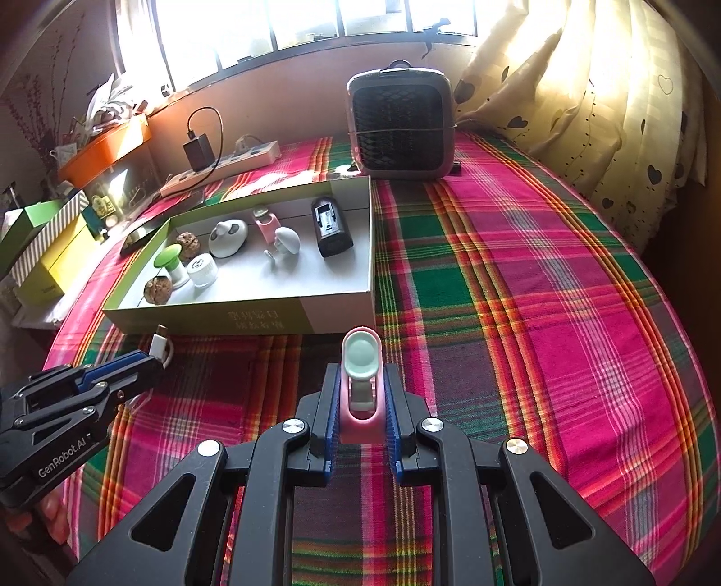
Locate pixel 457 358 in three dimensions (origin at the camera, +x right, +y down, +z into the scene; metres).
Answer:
(0.056, 0.032, 0.150)

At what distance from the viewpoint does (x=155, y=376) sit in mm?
135

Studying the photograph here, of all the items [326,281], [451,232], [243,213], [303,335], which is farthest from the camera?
[243,213]

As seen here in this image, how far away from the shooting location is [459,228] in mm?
227

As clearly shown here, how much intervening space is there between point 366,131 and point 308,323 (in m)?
0.222

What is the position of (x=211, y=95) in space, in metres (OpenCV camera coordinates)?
(-0.333, -0.469, 0.430)

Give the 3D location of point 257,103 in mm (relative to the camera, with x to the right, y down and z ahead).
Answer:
(-220, -433, 459)

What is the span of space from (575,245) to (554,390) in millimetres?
157

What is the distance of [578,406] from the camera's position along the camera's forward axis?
113 mm

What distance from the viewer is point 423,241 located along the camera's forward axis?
221mm

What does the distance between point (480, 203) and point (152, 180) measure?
2.432ft

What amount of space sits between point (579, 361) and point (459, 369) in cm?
8.3

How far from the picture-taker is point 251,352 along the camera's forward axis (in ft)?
0.560

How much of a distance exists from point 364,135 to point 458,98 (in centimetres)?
30.4

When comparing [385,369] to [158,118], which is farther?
[158,118]

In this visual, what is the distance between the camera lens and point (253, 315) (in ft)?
0.518

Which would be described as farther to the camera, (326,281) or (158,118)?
(158,118)

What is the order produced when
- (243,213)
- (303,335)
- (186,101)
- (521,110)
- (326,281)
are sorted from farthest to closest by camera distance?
(186,101) > (521,110) > (243,213) > (326,281) > (303,335)

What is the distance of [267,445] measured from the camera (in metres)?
0.069

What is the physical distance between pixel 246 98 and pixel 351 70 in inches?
9.22

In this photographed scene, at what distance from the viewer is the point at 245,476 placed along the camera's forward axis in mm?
63

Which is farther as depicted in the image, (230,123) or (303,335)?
(230,123)

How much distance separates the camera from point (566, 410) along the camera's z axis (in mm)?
114
